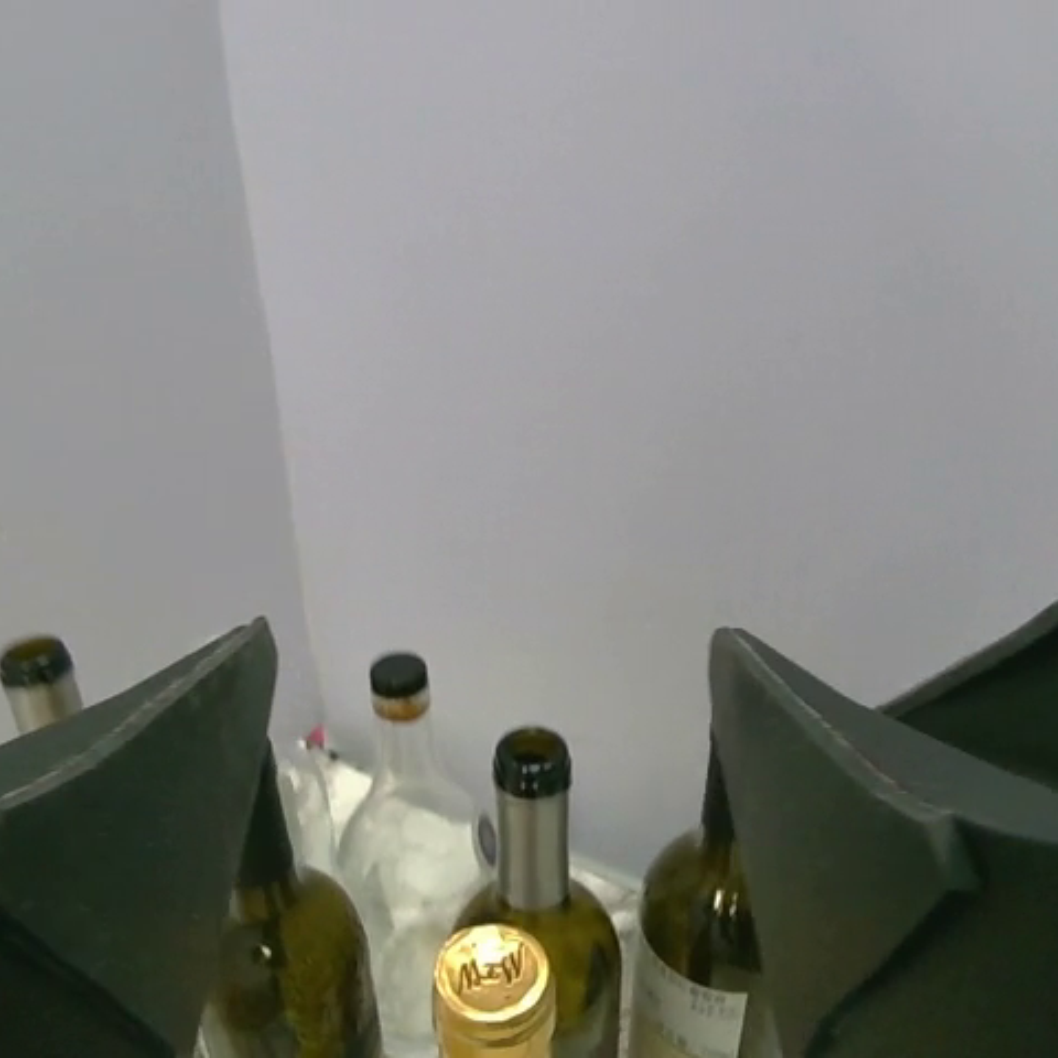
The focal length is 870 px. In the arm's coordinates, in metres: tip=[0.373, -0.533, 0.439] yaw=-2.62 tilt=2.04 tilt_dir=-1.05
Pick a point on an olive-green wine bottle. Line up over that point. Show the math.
Olive-green wine bottle: pixel (294, 992)
Going straight down, the gripper lands at: (499, 1026)
Gap right in the image ≈ -0.087 m
Gap up in the image ≈ 0.111 m
Image right, in the arm's axes = (cos(yaw), sin(yaw)) = (cos(-2.62), sin(-2.62)) = (-0.867, -0.498)
Image up, in the arm's axes = (-sin(yaw), cos(yaw)) = (0.498, -0.867)
Move = gap right * image right + gap up * image up = -0.087 * (-0.867, -0.498) + 0.111 * (0.498, -0.867) = (0.131, -0.053) m
Goal = tip + move = (0.373, -0.533) + (0.131, -0.053) = (0.504, -0.586) m
Distance to move = sqrt(0.131^2 + (-0.053)^2) = 0.141 m
Lined up before moving (within 0.02 m)? 0.141 >= 0.02, so no
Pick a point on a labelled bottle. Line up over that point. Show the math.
Labelled bottle: pixel (406, 858)
Going straight down, the gripper lands at: (499, 1026)
Gap right in the image ≈ -0.059 m
Gap up in the image ≈ 0.221 m
Image right, in the arm's axes = (cos(yaw), sin(yaw)) = (cos(-2.62), sin(-2.62)) = (-0.867, -0.498)
Image up, in the arm's axes = (-sin(yaw), cos(yaw)) = (0.498, -0.867)
Move = gap right * image right + gap up * image up = -0.059 * (-0.867, -0.498) + 0.221 * (0.498, -0.867) = (0.161, -0.162) m
Goal = tip + move = (0.373, -0.533) + (0.161, -0.162) = (0.534, -0.695) m
Distance to move = sqrt(0.161^2 + (-0.162)^2) = 0.228 m
Lined up before moving (within 0.02 m)? 0.228 >= 0.02, so no
